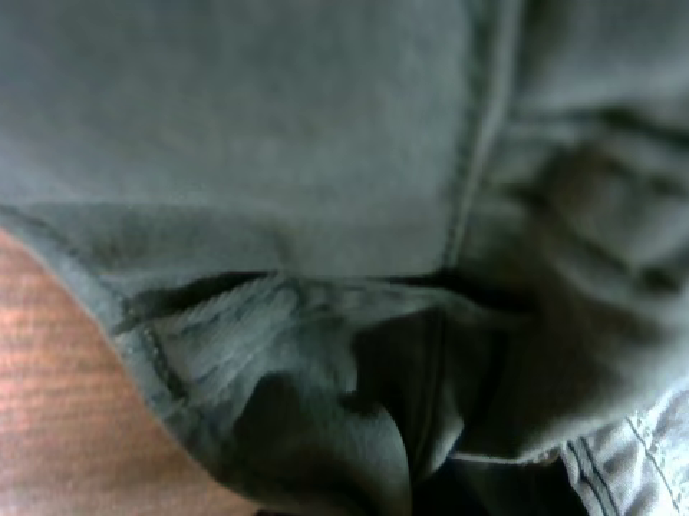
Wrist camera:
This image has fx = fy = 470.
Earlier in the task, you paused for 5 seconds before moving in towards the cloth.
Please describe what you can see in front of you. A crumpled grey-green garment with stitched seams fills most of the view, with dark shadows in its folds. A reddish-brown surface with a wood-like grain shows at the lower left, and a paler stitched piece of cloth is at the lower right.
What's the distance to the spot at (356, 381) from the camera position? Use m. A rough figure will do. 0.08 m
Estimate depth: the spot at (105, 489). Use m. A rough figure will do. 0.08 m
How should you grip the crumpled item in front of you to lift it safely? Pinch a thick fold or seam firmly and lift slowly so it doesn't slip or drag.
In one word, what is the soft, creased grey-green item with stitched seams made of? Fabric
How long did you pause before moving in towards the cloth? 5 seconds
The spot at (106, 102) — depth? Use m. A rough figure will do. 0.05 m
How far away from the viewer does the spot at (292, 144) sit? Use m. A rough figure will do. 0.06 m
